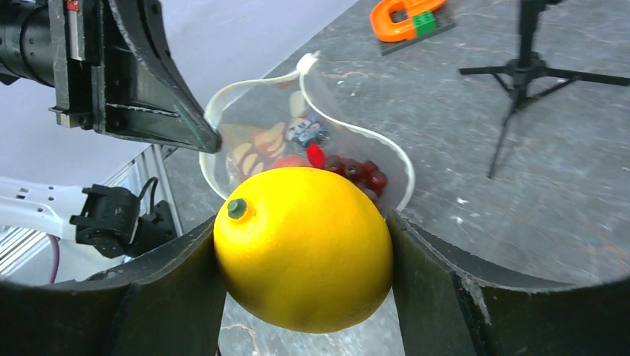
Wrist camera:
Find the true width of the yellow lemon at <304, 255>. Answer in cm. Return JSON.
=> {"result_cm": 6.1}
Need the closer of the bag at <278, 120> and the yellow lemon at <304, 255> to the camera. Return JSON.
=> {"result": "yellow lemon"}
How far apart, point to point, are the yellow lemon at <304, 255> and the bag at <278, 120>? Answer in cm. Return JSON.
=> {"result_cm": 19.5}
